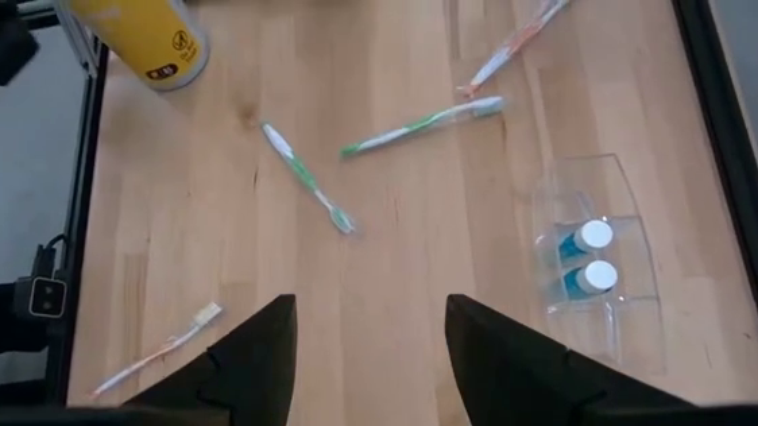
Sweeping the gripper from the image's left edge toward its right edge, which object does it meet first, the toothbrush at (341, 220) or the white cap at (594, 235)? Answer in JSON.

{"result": "the toothbrush"}

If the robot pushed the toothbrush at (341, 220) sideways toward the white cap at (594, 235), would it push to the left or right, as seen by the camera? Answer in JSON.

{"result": "right"}

